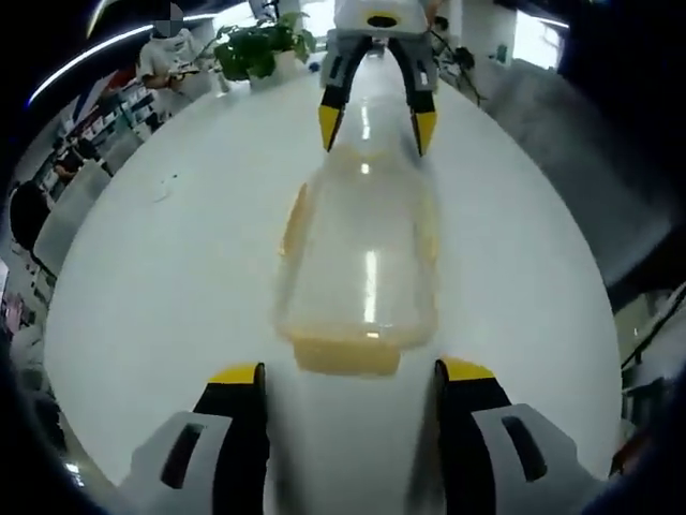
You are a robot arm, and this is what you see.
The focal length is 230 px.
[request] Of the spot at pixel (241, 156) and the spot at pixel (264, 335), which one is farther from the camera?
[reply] the spot at pixel (241, 156)
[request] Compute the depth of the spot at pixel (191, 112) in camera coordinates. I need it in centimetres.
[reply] 62.0 cm
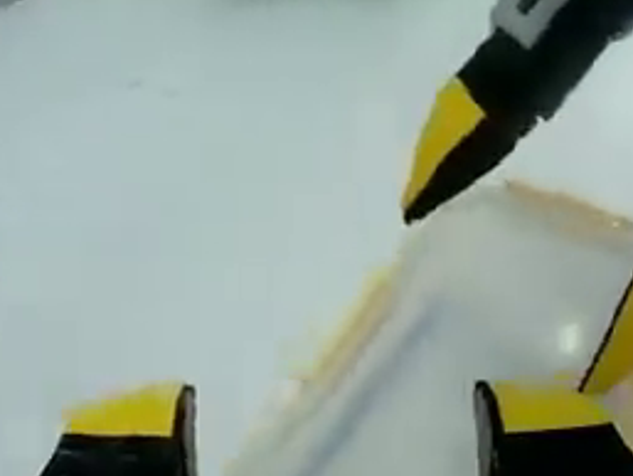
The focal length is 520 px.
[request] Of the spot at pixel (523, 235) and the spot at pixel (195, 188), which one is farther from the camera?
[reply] the spot at pixel (195, 188)
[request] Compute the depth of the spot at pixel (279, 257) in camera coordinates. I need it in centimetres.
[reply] 30.6 cm
